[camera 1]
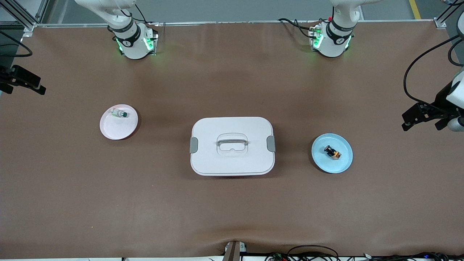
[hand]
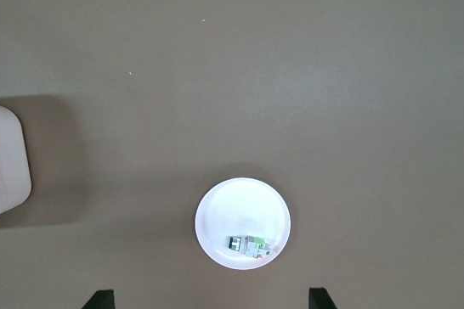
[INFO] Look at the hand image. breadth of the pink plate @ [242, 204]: 7.3 in
